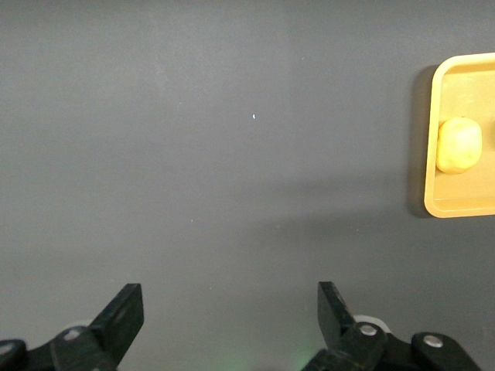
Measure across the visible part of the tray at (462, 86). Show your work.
Real size: about 26.0 cm
Edge pixels: (459, 56), (459, 216)
Size in the image = 216 - 56 = 160 px
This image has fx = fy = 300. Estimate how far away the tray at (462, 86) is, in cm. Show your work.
Distance = focal length * real size / size in the image = 300 * 26.0 / 160 = 48.8 cm
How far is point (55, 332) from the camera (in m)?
0.62
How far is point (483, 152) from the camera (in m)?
0.51
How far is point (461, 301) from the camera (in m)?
0.59
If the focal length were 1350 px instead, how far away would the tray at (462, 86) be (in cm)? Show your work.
Distance = focal length * real size / size in the image = 1350 * 26.0 / 160 = 219.4 cm
